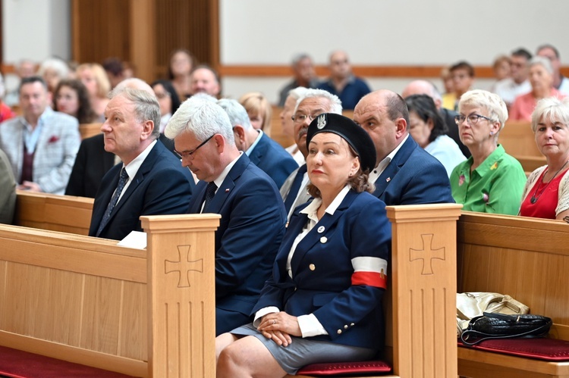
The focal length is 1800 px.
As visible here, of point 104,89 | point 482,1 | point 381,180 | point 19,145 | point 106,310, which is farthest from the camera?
point 482,1

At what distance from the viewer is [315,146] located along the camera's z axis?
6.55 metres

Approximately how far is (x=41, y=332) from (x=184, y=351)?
100 centimetres

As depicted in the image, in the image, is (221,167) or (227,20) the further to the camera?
(227,20)

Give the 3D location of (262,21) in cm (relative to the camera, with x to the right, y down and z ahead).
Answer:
(-30, -231, 2475)

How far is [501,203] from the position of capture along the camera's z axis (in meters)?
8.33

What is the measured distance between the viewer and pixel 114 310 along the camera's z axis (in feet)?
20.5

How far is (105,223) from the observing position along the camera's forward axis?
8.03 meters

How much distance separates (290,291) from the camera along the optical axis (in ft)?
21.7

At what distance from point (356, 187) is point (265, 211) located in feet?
2.16

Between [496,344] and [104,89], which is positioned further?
[104,89]

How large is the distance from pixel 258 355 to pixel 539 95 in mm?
10271

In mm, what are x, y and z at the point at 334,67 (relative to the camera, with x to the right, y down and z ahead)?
(568, -1388, 20578)

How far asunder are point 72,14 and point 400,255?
2261 centimetres

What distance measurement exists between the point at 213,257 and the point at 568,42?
51.9 feet

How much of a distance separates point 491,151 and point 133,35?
63.2 ft

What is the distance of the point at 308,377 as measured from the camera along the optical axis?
243 inches

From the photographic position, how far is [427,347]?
6344 millimetres

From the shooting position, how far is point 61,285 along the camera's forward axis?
6547 millimetres

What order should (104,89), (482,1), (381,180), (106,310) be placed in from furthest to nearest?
1. (482,1)
2. (104,89)
3. (381,180)
4. (106,310)

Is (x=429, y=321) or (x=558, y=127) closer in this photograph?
(x=429, y=321)

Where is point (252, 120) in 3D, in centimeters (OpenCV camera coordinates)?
(-21, -45, 1170)

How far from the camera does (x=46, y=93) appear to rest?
1377 cm
